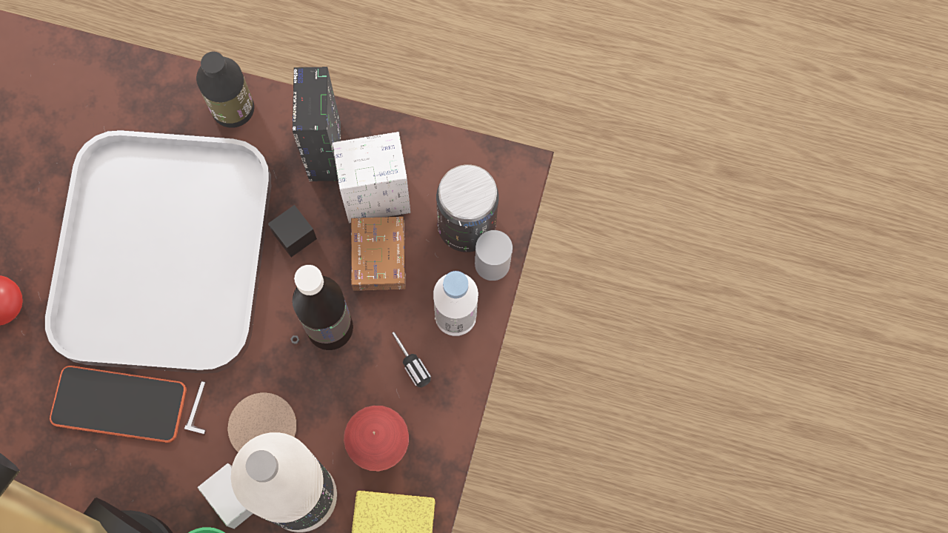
distance camera the tray near 160,252
The tray near 160,252 sits about 5.0 ft away.
what depth is the surface at 17,305 at
About 4.8 ft.
Any idea how far the tray near 160,252 is from the bottle near 321,309?
Best guess: 1.0 ft.
Depth of the bottle near 321,309 from the viewer?
Close to 4.4 ft.
